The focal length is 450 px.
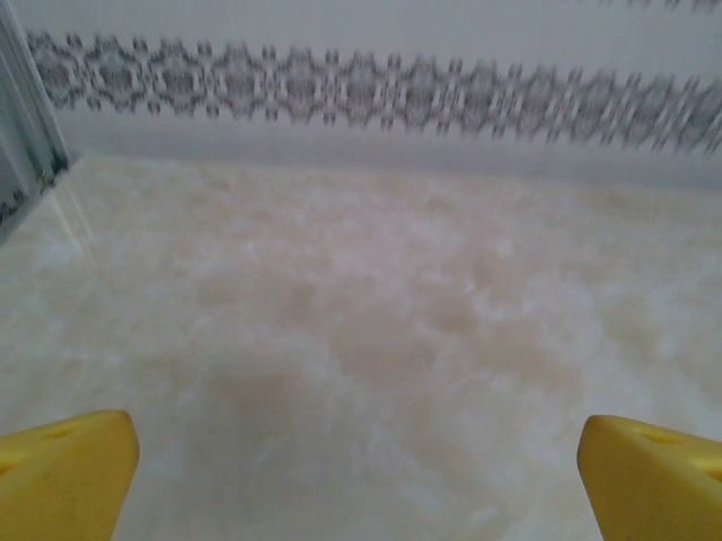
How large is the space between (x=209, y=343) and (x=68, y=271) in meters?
0.135

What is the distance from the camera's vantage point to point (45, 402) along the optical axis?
10.00 inches

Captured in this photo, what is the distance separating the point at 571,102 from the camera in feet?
1.473

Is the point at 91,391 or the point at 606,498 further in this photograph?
the point at 91,391

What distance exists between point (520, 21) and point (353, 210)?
0.230m

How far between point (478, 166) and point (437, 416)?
1.050ft

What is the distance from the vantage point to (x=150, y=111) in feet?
1.485

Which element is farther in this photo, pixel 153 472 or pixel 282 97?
pixel 282 97

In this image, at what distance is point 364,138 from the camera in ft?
1.552

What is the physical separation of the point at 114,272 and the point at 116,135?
211mm

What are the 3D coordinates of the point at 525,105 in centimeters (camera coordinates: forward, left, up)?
(45.0, -17.5, 17.3)

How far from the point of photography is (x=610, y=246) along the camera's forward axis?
15.84 inches

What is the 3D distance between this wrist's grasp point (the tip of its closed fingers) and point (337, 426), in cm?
17.2

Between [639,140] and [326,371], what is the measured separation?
0.431 meters

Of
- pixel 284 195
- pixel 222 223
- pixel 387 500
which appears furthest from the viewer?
pixel 284 195

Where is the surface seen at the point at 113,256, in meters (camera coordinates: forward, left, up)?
(0.347, 0.189, 0.014)

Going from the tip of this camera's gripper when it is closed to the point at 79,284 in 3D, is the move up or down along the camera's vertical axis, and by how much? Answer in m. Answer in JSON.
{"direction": "up", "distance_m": 0.027}

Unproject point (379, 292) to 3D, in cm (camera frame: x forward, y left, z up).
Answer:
(33.9, -2.0, -1.4)

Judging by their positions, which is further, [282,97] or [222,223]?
[282,97]

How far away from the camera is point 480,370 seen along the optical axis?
0.292 metres

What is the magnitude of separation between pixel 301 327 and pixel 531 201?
0.281m

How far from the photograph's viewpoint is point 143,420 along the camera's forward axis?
0.821 ft

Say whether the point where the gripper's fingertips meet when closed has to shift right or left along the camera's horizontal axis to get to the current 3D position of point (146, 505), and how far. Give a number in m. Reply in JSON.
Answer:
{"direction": "left", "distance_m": 0.104}

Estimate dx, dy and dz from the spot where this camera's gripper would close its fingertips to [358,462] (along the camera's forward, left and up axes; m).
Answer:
(0.148, -0.002, -0.069)

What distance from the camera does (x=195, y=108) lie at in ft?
1.480

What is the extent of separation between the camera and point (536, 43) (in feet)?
1.355

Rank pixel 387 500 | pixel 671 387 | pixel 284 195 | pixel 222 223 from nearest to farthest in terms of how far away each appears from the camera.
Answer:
1. pixel 387 500
2. pixel 671 387
3. pixel 222 223
4. pixel 284 195
